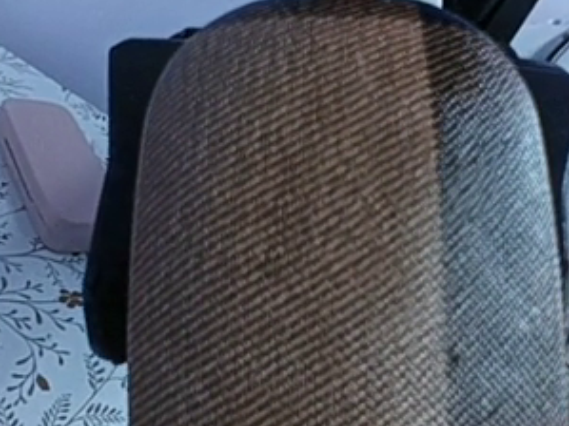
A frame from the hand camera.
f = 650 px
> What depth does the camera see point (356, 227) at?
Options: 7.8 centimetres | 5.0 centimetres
7.8 centimetres
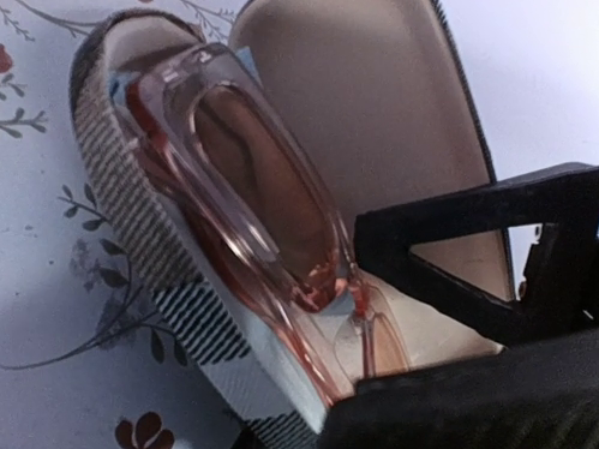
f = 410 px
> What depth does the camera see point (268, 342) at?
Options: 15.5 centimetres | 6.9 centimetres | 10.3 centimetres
6.9 centimetres
